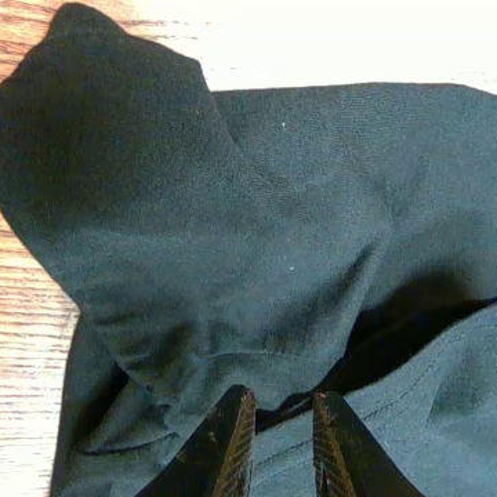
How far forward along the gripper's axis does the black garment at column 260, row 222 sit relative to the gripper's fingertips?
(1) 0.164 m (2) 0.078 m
(2) 0.078 m
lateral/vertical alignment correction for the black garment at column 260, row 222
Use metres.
0.009 m left, then 0.010 m up.
